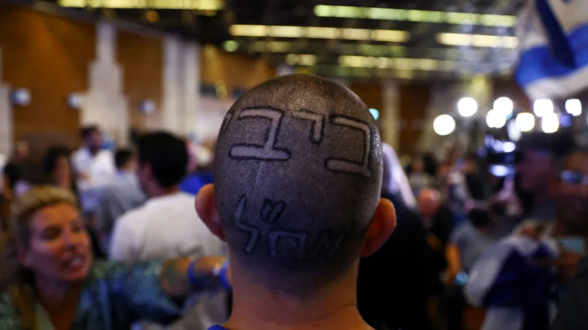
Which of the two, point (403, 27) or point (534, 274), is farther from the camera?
point (403, 27)

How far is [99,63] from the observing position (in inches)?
416

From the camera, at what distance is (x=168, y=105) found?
13148 mm

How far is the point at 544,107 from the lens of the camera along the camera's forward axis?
3.35 metres

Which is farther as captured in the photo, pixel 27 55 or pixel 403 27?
pixel 403 27

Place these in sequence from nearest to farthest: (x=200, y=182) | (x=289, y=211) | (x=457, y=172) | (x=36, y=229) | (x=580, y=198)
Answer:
(x=289, y=211) < (x=36, y=229) < (x=580, y=198) < (x=200, y=182) < (x=457, y=172)

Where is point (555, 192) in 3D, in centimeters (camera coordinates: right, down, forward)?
(133, 14, 259)

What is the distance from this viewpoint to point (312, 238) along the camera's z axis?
0.90 m

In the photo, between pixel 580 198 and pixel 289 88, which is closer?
pixel 289 88

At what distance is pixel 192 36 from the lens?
14.0 meters

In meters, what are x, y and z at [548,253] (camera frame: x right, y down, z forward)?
(1.11, 0.39, 2.22)

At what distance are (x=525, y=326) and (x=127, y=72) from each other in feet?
35.2

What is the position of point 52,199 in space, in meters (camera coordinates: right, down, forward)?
(-0.90, 0.13, 1.89)

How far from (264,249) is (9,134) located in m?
8.41

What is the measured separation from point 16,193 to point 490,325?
12.4 feet

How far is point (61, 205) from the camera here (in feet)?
6.23

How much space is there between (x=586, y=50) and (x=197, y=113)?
12.5m

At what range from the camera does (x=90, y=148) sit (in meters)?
6.25

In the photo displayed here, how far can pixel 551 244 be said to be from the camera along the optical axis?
220cm

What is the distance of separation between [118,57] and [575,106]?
1023 centimetres

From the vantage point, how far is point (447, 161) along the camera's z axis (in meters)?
10.3

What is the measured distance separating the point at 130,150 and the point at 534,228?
407 centimetres

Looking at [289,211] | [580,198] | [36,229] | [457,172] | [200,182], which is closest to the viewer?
[289,211]
